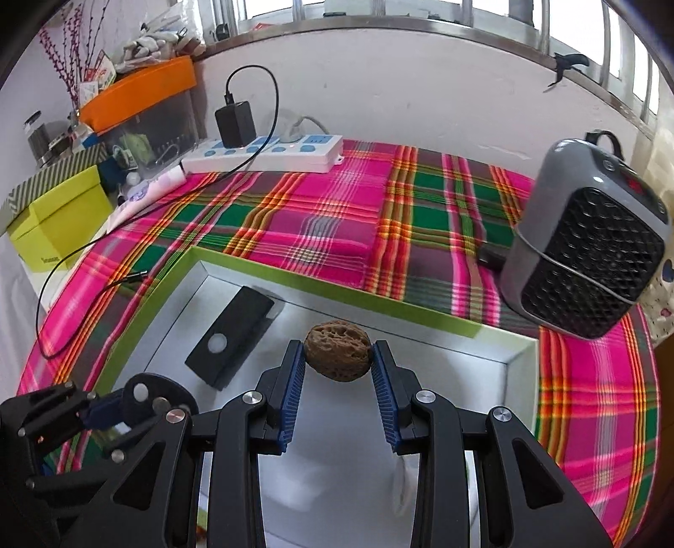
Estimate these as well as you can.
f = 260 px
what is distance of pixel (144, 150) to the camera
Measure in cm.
33.5 cm.
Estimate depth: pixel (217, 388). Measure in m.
0.139 m.
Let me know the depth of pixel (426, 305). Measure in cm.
17.1 cm.
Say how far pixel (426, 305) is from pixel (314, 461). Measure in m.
0.123 m.
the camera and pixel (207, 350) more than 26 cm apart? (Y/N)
N.
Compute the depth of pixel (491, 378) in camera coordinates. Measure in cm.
13.1 cm.
